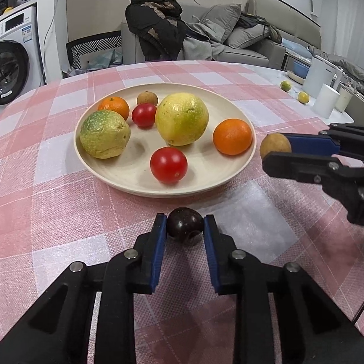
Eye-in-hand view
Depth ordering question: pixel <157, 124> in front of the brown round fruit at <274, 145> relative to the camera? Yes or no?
no
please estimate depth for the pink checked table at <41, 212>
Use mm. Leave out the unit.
129
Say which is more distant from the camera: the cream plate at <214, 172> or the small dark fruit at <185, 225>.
cream plate
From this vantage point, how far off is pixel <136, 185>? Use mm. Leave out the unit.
155
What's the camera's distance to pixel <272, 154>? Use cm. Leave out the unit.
11.1
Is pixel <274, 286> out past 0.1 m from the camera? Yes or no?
no
